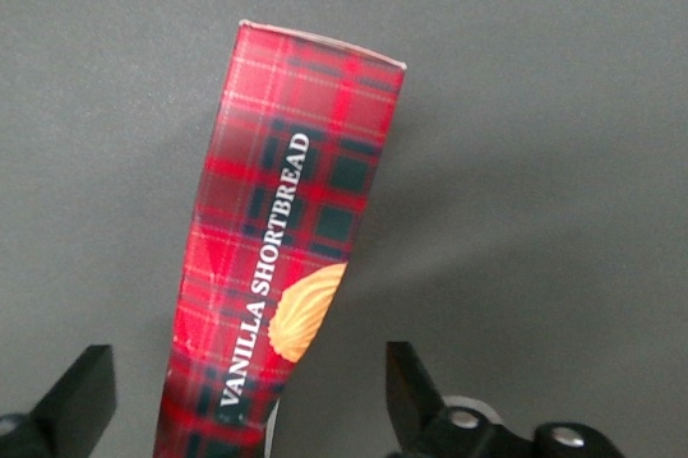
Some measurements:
how far left or right do the fingers have to go to be in line with the red cookie box @ (273, 299)
Measure in centimeters. Leave out the unit. Count right as positive.
1.0

Looking at the wrist feed, should the fingers be moved up or down to point at the red cookie box @ (273, 299)?
up

